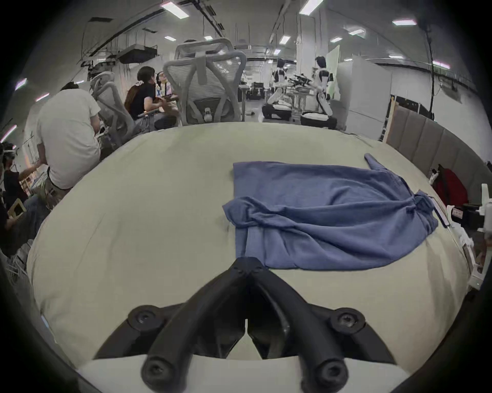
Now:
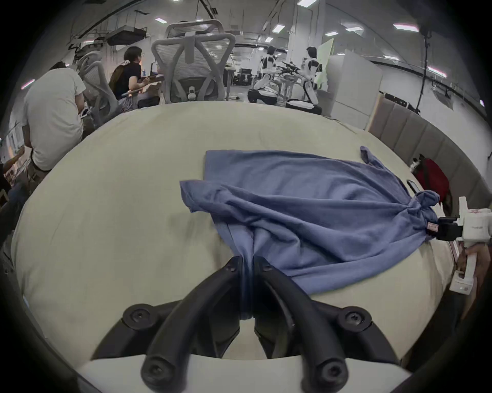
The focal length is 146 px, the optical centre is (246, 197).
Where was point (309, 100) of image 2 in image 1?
[323, 112]
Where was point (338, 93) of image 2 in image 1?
[351, 101]
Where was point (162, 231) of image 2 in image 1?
[192, 287]
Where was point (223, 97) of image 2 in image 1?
[239, 114]
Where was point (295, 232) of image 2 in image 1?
moved
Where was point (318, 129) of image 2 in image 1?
[339, 149]
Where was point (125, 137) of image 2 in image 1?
[143, 166]
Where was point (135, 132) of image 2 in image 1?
[153, 161]
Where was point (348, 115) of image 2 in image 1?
[362, 123]
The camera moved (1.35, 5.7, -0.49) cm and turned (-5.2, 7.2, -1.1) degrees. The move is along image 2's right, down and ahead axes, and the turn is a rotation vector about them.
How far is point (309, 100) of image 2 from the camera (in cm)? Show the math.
Match in image 1: (323, 112)
Lens distortion: too large to triangulate
Depth by eye ≈ 231.4 cm
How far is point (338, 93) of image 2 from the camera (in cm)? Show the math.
Match in image 1: (351, 101)
Lens distortion: too large to triangulate
Depth by eye ≈ 198.2 cm
